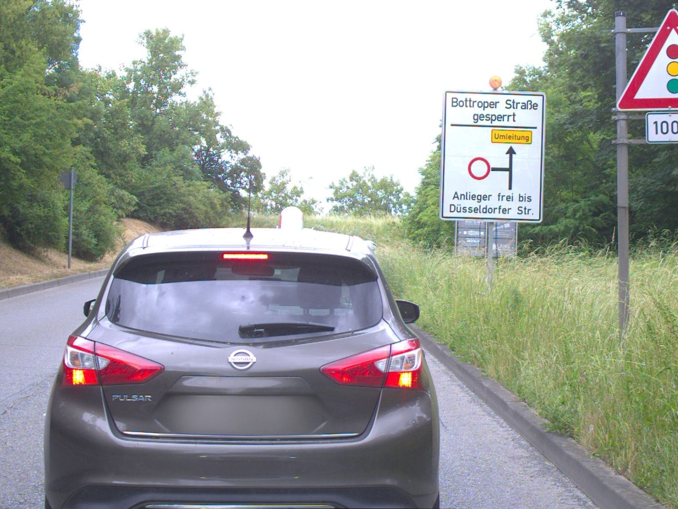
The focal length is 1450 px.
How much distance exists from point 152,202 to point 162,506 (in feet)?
216

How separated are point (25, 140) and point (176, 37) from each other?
45554 mm

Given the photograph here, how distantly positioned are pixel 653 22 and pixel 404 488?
2962cm

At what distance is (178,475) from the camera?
5.95m

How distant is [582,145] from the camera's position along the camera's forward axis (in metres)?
34.4

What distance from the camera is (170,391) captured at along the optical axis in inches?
237

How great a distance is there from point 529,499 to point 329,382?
9.11ft

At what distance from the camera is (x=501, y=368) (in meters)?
14.1

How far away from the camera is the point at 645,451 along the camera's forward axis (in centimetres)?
794

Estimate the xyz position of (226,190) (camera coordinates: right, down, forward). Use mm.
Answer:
(-5743, -3265, 74050)

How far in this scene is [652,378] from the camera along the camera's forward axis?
29.4ft

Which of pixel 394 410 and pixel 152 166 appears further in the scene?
pixel 152 166

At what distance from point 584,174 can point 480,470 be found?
27471mm

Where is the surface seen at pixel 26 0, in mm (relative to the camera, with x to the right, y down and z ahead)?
(-7966, -6435, 36965)

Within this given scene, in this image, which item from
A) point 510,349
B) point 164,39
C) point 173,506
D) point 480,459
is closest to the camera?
point 173,506

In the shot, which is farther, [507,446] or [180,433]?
[507,446]

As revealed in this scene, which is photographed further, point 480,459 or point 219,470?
point 480,459

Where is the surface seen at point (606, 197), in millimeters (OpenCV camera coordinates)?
(6145, -1314, 33377)

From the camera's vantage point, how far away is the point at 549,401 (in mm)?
9964

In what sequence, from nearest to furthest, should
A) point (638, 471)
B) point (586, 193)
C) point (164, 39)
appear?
1. point (638, 471)
2. point (586, 193)
3. point (164, 39)

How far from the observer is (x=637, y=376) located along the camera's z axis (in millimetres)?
8909

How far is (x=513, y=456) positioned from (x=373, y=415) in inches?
165

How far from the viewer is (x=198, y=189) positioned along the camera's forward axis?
72293 millimetres
